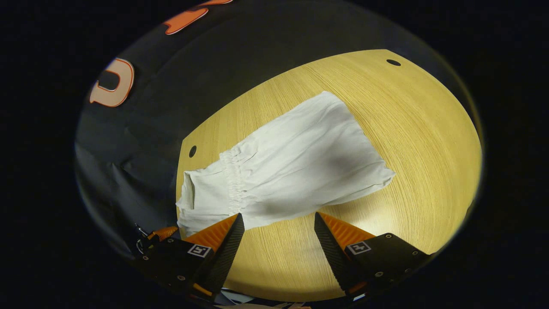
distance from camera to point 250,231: 246 mm
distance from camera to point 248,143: 288 mm
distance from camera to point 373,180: 154 mm
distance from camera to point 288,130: 259 mm
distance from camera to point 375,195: 167 mm
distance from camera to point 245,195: 239 mm
